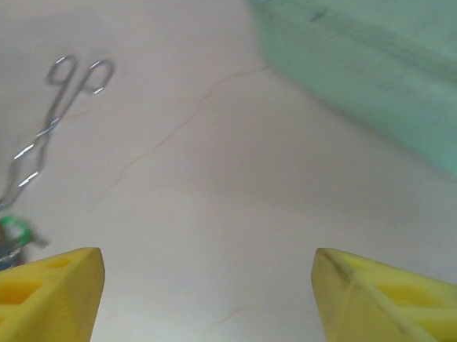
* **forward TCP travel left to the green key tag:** 18.9 cm.
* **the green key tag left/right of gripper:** Left.
